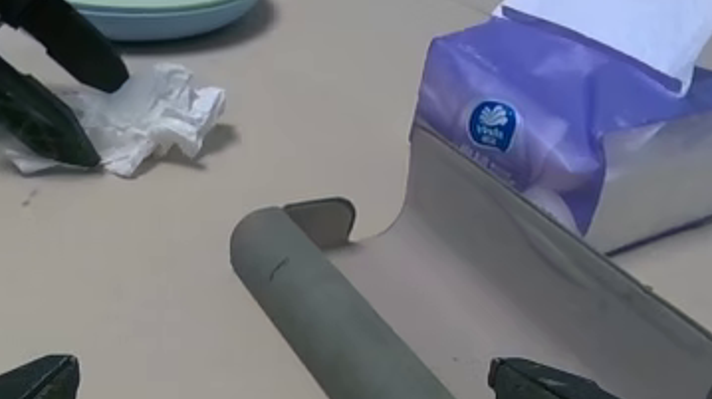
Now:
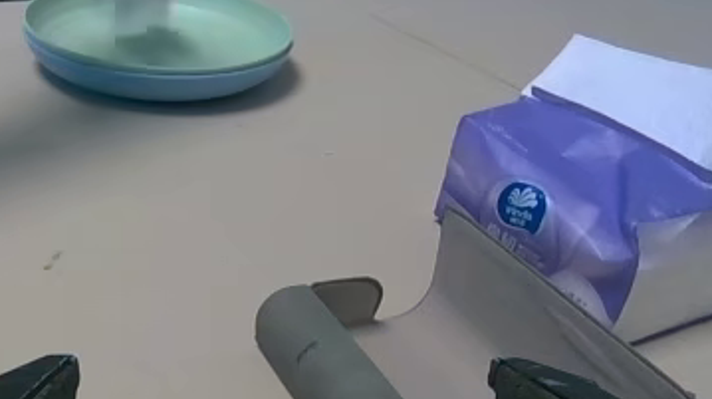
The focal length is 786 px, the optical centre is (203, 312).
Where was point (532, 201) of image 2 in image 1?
[502, 119]
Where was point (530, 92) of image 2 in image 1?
[500, 12]
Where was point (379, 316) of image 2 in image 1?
[354, 237]
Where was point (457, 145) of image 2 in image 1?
[428, 68]
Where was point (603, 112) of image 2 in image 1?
[572, 27]
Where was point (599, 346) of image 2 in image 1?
[563, 249]
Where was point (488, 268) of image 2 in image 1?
[457, 183]
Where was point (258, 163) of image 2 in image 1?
[233, 97]
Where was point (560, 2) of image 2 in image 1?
out of view
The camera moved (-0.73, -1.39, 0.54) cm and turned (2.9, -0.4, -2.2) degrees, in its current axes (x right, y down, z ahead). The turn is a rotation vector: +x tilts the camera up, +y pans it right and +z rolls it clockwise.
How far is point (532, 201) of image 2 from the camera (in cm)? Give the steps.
In image 1: (502, 119)
Lens distortion: small
With the camera's turn undone = (502, 119) rotated by (-2.9, 0.4, 2.2) degrees = (511, 172)
Parallax in y = 172 - 201 = -29 px
Pixels from centre = 172 - 312 = -140 px
Depth = (focal length · move down - pixels from centre · move ahead) / parallax = (786 · (-1.39) - (-140) · 0.54) / (-29) = (-1092.54 - (-75.6)) / (-29) = -1016.94 / (-29) = 35.1 cm
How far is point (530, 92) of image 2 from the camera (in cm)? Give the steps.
In image 1: (500, 12)
Lens distortion: small
With the camera's turn undone = (500, 12) rotated by (-2.9, 0.4, 2.2) degrees = (511, 67)
Parallax in y = 67 - 92 = -25 px
Pixels from centre = 67 - 312 = -245 px
Depth = (focal length · move down - pixels from centre · move ahead) / parallax = (786 · (-1.39) - (-245) · 0.54) / (-25) = (-1092.54 - (-132.3)) / (-25) = -960.24 / (-25) = 38.4 cm
